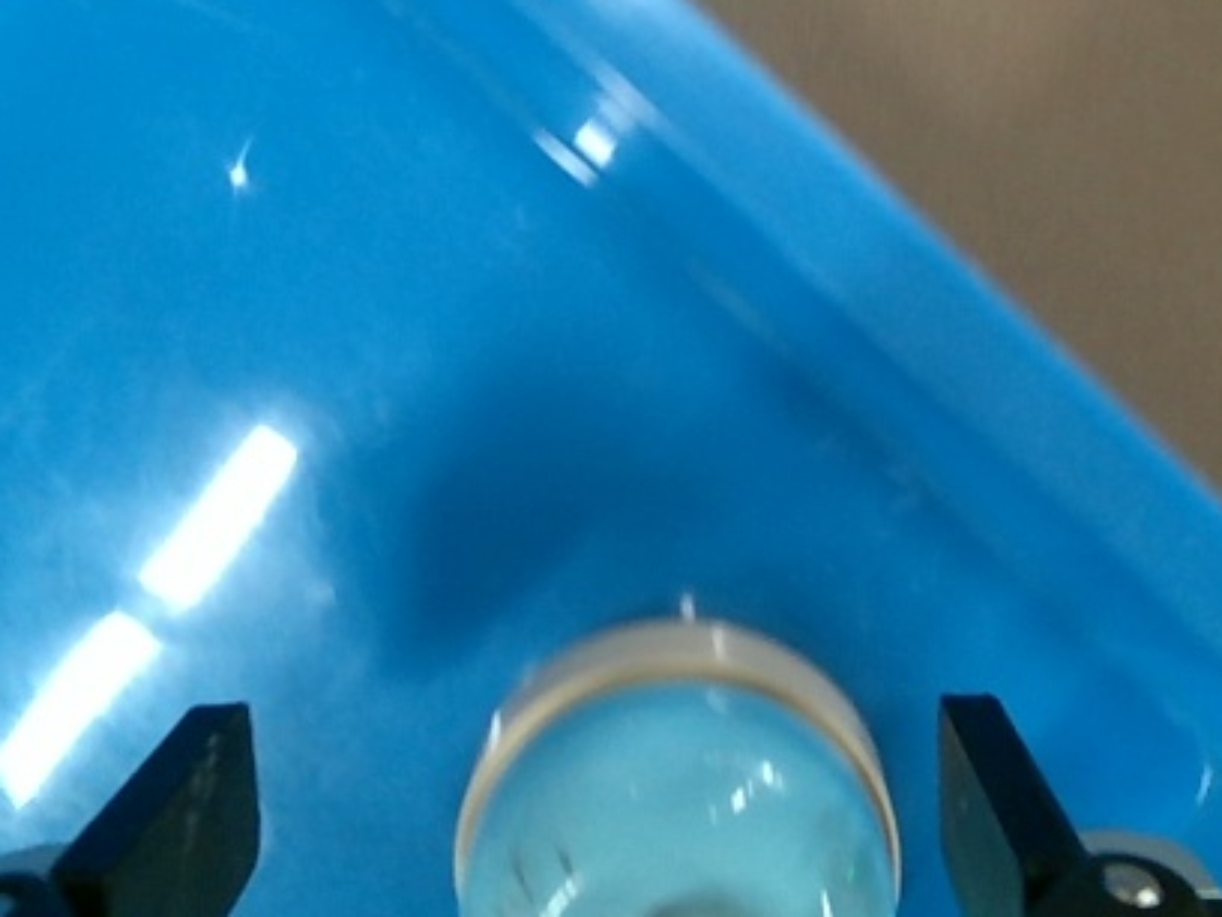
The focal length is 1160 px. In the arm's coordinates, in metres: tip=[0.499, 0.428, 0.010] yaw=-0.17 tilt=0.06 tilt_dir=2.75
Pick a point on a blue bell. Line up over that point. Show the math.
Blue bell: at (681, 816)
Spot straight below the gripper: (598, 720)
Offset right in the picture ≈ 0.013 m
Offset up in the picture ≈ -0.004 m
Picture right, in the arm's axes = (cos(yaw), sin(yaw)) = (cos(-0.17), sin(-0.17)) = (0.986, -0.169)
Picture up, in the arm's axes = (-sin(yaw), cos(yaw)) = (0.169, 0.986)
Move = offset right * picture right + offset up * picture up = 0.013 * (0.986, -0.169) + (-0.004) * (0.169, 0.986) = (0.012, -0.006) m
New position = tip + move = (0.499, 0.428) + (0.012, -0.006) = (0.511, 0.422) m
Distance to move = sqrt(0.012^2 + (-0.006)^2) = 0.013 m
Lined up before the move (within 0.02 m)? 0.013 < 0.02, so yes
